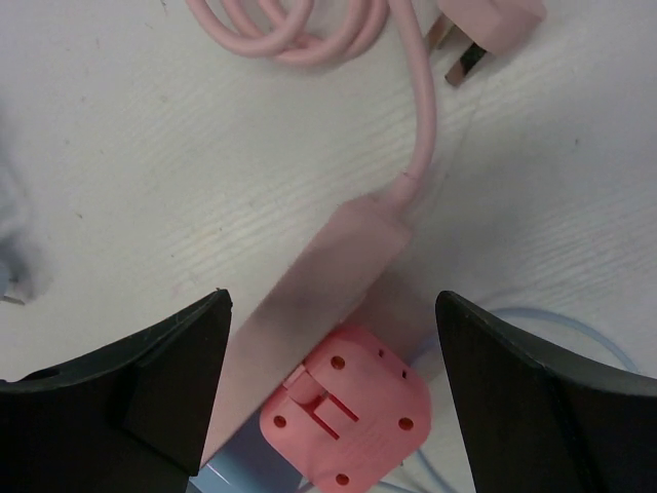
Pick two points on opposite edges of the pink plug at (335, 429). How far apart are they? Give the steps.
True size ≈ 6.5 cm
Endpoints: (298, 469), (401, 361)
Apparent size = √((401 - 298)² + (469 - 361)²) = 149 px
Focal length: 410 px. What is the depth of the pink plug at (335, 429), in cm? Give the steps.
Depth = focal length · true size / apparent size = 410 · 6.5 / 149 = 17.9 cm
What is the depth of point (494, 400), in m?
0.10
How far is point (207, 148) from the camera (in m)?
0.19
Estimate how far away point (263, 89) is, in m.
0.18
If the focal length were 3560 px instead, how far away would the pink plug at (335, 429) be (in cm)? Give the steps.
Depth = focal length · true size / apparent size = 3560 · 6.5 / 149 = 155.3 cm
